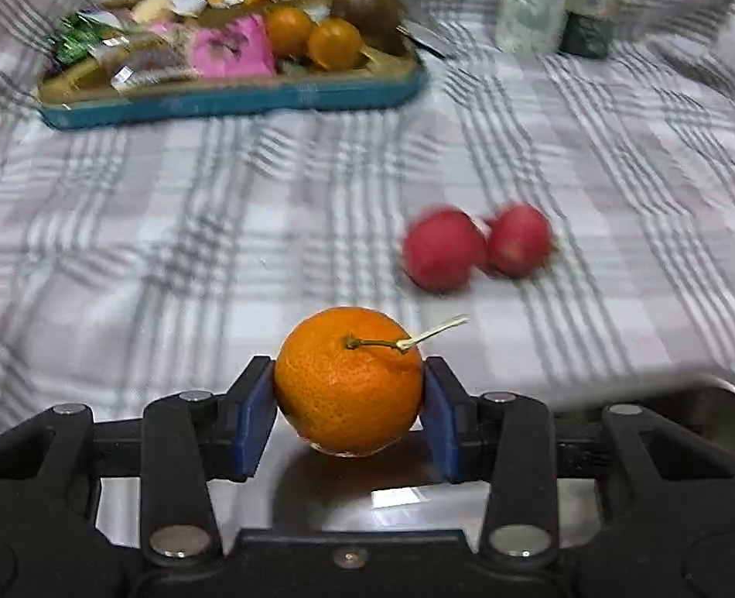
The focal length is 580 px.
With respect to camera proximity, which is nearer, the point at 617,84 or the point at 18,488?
the point at 18,488

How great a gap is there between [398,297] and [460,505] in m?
0.108

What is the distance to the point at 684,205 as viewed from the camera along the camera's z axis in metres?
0.351

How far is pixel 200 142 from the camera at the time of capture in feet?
1.216

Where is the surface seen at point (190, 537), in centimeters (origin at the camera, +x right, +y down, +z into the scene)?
(-2.1, 3.0, 6.4)

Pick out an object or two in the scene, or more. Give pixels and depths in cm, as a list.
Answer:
- orange (349, 390): 13.4 cm

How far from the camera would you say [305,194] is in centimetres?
33.7

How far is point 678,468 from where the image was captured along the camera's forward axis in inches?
3.26

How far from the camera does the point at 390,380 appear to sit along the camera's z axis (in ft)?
0.448

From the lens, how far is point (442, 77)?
41.9cm

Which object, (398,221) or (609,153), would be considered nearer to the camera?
(398,221)

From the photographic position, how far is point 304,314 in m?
0.278

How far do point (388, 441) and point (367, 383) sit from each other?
0.018m

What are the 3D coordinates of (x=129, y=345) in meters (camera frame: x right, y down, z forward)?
(-0.110, 0.023, 0.251)

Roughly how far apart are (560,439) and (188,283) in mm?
225

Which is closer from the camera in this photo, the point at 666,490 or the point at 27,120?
the point at 666,490

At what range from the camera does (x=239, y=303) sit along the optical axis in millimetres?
281
